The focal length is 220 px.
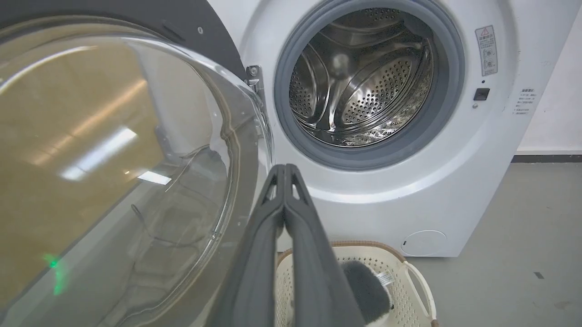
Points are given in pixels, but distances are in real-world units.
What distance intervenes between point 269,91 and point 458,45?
0.325m

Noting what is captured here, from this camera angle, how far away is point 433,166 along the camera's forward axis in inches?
18.51

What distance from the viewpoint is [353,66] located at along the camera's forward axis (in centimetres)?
70.9

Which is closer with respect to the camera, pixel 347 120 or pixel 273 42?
pixel 273 42

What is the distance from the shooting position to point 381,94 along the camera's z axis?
2.284ft

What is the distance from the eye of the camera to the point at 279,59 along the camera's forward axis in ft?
1.296

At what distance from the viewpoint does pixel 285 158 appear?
496 millimetres

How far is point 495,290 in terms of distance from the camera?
1.753 feet

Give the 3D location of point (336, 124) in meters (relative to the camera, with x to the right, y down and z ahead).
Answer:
(0.182, -0.124, 0.838)

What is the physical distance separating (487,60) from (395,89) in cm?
32.2

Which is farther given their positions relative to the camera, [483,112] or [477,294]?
[477,294]

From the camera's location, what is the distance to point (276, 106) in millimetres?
437

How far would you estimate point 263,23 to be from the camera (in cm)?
36.4

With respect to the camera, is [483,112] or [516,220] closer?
[483,112]

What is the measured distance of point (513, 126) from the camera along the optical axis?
15.27 inches

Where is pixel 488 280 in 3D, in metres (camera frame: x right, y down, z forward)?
(0.535, 0.330, 0.559)

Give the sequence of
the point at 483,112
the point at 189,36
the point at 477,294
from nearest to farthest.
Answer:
the point at 189,36
the point at 483,112
the point at 477,294

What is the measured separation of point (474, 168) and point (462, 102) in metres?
0.145

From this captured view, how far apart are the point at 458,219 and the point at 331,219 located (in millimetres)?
304

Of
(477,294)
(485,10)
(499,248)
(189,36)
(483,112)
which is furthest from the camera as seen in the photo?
(499,248)

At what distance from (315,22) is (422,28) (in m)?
0.178

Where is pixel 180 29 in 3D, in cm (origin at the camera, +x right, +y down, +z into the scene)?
(-11.5, -13.6, 23.1)

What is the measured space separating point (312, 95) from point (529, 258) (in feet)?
2.706
